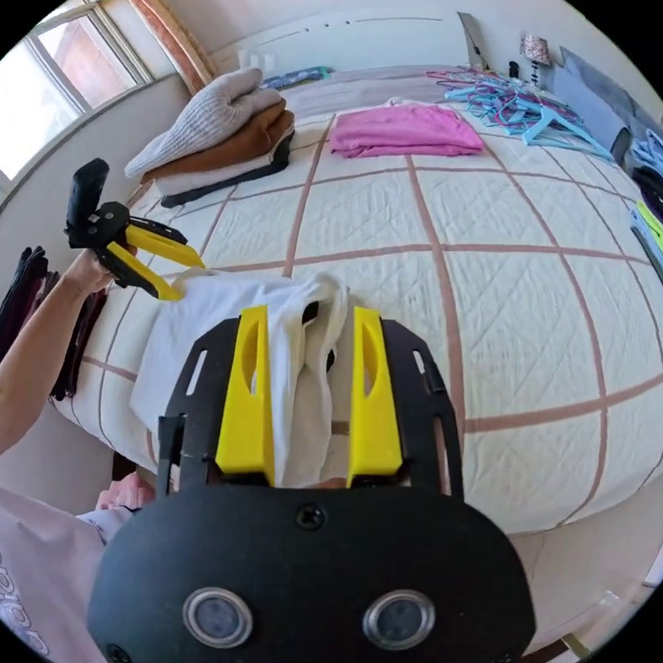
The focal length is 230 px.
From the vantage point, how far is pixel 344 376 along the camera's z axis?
8.69 inches

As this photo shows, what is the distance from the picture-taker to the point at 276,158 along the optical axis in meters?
0.417

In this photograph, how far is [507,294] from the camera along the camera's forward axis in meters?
0.217

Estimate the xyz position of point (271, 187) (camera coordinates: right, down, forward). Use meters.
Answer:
(-0.115, -0.286, 0.410)

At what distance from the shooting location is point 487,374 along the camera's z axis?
191 millimetres

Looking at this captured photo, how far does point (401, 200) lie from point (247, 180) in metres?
0.347

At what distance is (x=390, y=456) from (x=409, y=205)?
0.338 m

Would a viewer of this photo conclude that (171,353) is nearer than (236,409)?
No

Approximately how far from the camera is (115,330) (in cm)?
35.3

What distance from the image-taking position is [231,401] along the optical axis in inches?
2.79

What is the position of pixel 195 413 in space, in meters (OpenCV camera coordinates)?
(-0.044, 0.027, 0.066)

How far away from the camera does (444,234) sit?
10.54 inches

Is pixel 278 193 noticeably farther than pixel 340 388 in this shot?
Yes

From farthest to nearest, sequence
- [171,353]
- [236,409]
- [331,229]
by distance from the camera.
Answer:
[331,229], [171,353], [236,409]

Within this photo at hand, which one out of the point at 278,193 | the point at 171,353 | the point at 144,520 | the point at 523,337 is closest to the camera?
the point at 144,520

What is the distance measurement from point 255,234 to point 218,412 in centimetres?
34.8

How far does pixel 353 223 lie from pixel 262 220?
16.0cm

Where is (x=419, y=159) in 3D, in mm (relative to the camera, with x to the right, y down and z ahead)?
(165, -312, 352)

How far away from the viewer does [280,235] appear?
1.092 feet

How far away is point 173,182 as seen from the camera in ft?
1.410

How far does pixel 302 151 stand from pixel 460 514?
0.633 m

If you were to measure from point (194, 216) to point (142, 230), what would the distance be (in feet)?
0.781

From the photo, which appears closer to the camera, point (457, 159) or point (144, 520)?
point (144, 520)
